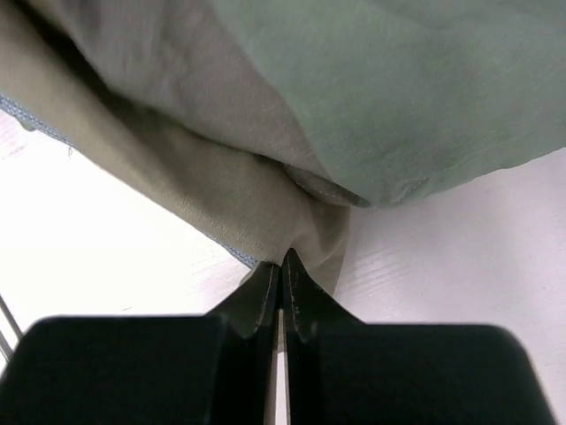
1. Quick one: depth of the spot at (223, 217) in centimeters?
14.2
2. Quick one: depth of the spot at (445, 319) in centimeters?
20.0
3. Quick one: depth of the spot at (73, 242) in centimeters?
22.7
4. Quick one: depth of the spot at (239, 29) in centimeters?
13.7
5. Quick one: depth of the spot at (326, 111) in centimeters?
14.4
